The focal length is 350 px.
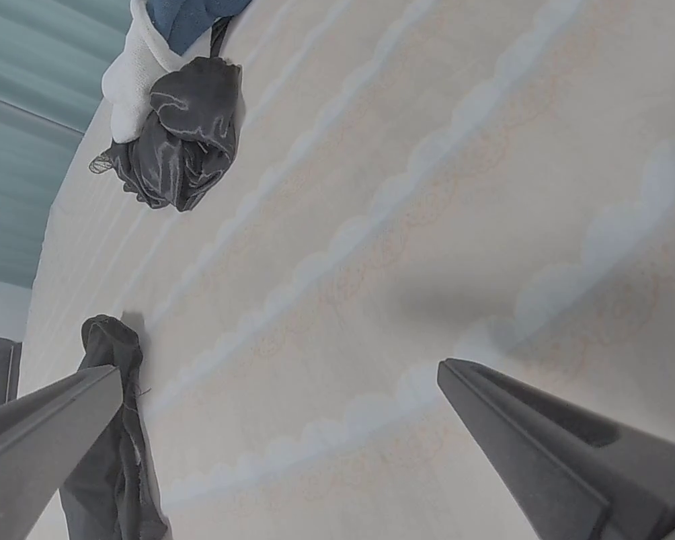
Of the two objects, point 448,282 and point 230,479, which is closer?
point 448,282

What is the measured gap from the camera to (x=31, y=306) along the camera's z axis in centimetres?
105.3

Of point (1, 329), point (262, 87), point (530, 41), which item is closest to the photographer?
point (530, 41)

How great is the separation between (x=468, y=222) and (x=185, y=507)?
0.836 ft

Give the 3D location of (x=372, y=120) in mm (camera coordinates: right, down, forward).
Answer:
(20, -78, 176)

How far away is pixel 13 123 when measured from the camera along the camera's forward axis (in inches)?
46.01

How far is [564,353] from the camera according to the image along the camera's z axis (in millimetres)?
108

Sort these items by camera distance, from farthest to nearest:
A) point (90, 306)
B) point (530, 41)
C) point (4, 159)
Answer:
point (4, 159)
point (90, 306)
point (530, 41)

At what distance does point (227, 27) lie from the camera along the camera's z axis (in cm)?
33.9

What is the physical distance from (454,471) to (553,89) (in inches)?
5.74

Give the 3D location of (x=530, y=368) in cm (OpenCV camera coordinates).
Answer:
(6.5, 3.4, 11.4)

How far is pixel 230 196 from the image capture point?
254 millimetres

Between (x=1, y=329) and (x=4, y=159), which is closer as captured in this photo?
(x=4, y=159)

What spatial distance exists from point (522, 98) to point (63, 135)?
2034 mm

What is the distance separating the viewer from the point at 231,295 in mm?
229

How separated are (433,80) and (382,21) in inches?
2.59

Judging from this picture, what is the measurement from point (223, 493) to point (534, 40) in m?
0.288

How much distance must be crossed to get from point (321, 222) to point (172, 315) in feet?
0.561

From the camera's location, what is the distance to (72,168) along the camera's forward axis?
1.132m

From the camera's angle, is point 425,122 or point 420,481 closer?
point 420,481

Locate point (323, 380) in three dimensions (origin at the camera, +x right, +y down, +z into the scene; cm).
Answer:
(-0.6, 5.3, 16.8)

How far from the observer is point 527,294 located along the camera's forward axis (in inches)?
4.68

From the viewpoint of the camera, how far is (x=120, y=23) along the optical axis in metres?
1.069
